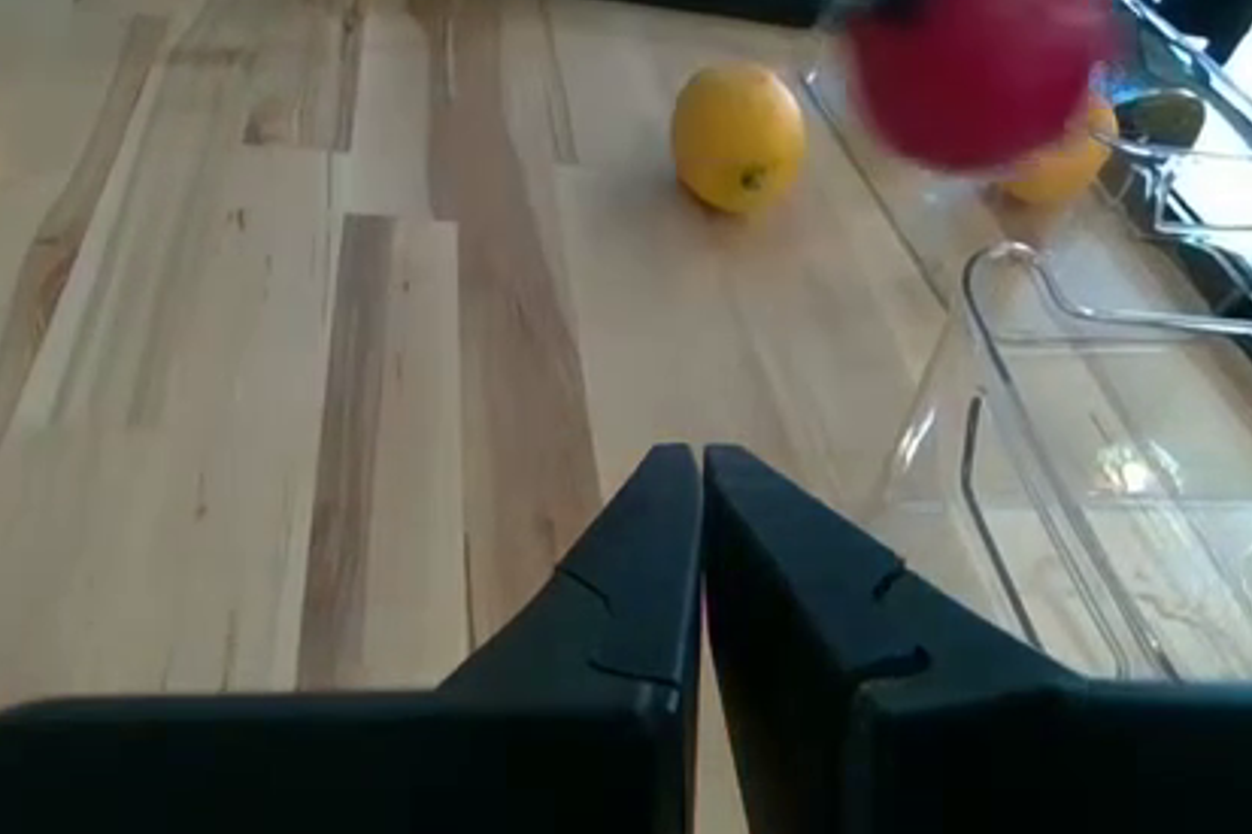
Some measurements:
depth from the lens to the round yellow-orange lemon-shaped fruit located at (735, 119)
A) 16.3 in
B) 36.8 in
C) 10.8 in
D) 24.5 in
A
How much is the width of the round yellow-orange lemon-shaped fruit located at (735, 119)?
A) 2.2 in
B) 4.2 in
A
